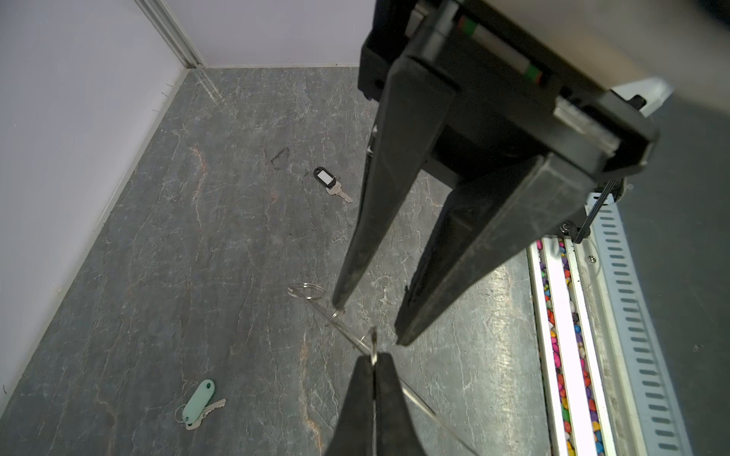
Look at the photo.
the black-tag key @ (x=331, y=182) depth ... 0.44 m
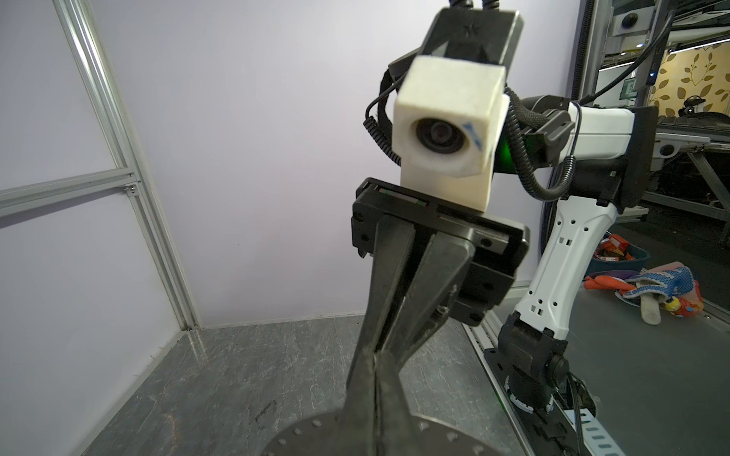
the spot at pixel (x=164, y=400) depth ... 0.50 m
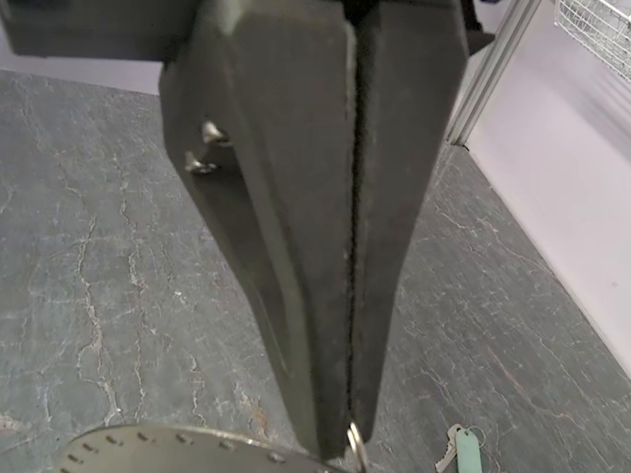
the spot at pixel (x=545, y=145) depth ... 0.72 m
